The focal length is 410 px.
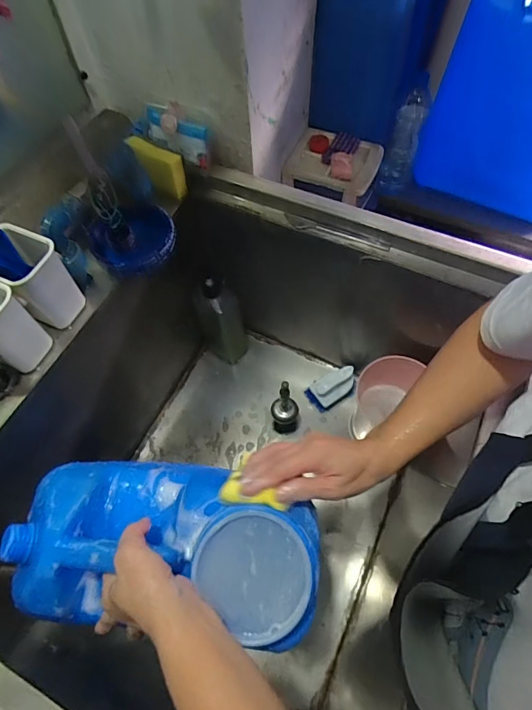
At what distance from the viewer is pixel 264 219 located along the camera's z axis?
2.069ft

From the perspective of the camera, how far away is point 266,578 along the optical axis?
1.252ft

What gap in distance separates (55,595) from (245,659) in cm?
20.4

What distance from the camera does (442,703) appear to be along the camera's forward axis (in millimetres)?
221

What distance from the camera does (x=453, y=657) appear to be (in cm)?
24.1

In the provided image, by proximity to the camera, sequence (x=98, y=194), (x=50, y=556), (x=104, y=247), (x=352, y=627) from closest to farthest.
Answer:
(x=50, y=556) → (x=98, y=194) → (x=104, y=247) → (x=352, y=627)

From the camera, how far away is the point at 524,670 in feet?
0.618

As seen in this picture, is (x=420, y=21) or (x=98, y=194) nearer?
(x=98, y=194)

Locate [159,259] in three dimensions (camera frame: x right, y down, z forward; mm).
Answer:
(-151, -136, 576)

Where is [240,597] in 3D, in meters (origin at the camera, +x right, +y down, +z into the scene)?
(-0.024, 0.226, 0.378)

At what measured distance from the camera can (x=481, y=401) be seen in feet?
1.326

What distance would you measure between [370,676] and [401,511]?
27.0 centimetres

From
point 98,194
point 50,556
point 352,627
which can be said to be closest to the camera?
point 50,556

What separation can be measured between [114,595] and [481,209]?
0.948m

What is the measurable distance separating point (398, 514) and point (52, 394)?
70.1cm

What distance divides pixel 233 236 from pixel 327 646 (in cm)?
71.5

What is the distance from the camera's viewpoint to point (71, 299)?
0.527 m

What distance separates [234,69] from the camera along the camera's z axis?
1.699 feet

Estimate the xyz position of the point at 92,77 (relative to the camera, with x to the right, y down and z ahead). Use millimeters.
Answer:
(-257, -411, 601)

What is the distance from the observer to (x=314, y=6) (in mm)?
625

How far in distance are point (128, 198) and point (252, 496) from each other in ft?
1.548

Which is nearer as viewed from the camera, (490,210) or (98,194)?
(98,194)
